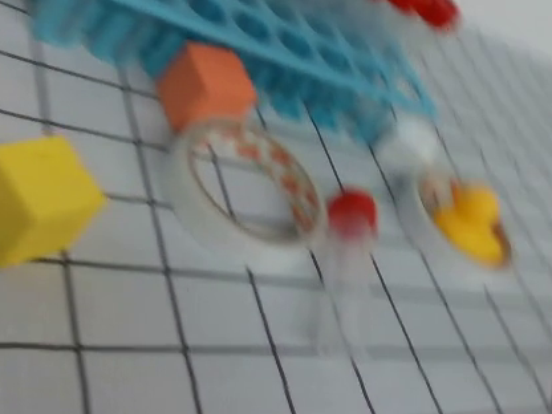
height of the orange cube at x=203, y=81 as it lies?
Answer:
about 36mm
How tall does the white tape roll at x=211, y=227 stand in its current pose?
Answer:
about 17mm
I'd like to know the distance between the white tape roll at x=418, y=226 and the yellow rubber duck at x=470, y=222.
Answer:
about 35mm
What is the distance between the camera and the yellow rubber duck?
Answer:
about 515mm
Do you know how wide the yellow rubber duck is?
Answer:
about 50mm
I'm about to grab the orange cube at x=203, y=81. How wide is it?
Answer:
about 49mm
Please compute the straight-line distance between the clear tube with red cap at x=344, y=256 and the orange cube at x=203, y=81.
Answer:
about 125mm
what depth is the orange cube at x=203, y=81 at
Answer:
about 419mm
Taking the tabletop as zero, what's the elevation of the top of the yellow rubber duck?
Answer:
about 42mm
